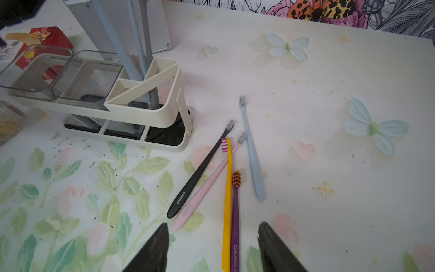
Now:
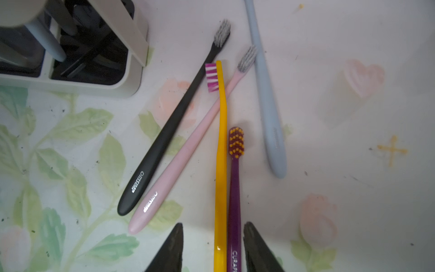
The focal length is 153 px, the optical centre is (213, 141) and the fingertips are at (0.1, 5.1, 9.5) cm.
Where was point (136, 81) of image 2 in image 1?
[185, 144]
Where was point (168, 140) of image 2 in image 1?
[199, 176]
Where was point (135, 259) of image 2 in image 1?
[173, 250]
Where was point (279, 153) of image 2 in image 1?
[261, 187]
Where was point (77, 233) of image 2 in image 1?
[138, 230]
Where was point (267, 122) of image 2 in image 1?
[253, 169]
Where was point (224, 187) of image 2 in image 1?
[229, 205]
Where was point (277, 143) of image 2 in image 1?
[259, 181]
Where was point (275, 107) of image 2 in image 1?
[258, 162]
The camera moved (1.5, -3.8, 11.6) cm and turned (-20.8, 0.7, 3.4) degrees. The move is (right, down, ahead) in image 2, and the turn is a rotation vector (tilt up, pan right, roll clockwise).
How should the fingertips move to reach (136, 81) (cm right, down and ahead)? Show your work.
Match in image 1: (185, 144)
Lens distortion: small
With the camera's turn undone = (185, 144) rotated by (20.8, -0.7, -3.4) degrees = (180, 88)
Parallax in x = 180 - 136 = 44 px
Pixels from centre = 180 - 213 = -33 px
Depth = (focal length * move right - pixels from centre * move ahead) / parallax = (153 * 1.5 - (-33) * 11.6) / 44 = (229.5 - (-382.8)) / 44 = 612.3 / 44 = 13.9 cm
Right of the camera ~ -7.1 cm
Down from the camera ~ -5.1 cm
Offset = (right, down, depth) - fingertips = (-7.1, -5.1, 13.9) - (0.1, 5.1, 9.5) = (-7.2, -10.2, 4.4) cm
Is that point where the fingertips would close? no
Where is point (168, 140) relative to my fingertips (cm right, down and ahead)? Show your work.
Match in image 1: (199, 176)
Lens distortion: small
With the camera's turn undone = (199, 176) rotated by (20.8, -0.7, -3.4) degrees = (198, 121)
Parallax in x = 198 - 168 = 30 px
Pixels from centre = 198 - 213 = -15 px
Depth = (focal length * move right - pixels from centre * move ahead) / parallax = (153 * 1.5 - (-15) * 11.6) / 30 = (229.5 - (-174)) / 30 = 403.5 / 30 = 13.4 cm
Right of the camera = (x - centre x) * depth / focal length = (168 - 213) * 13.4 / 153 = -3.9 cm
Down from the camera = (y - centre y) * depth / focal length = (140 - 141) * 13.4 / 153 = -0.1 cm
Offset = (right, down, depth) - fingertips = (-3.9, -0.1, 13.4) - (0.1, 5.1, 9.5) = (-4.0, -5.2, 3.9) cm
Is that point where the fingertips would close? no
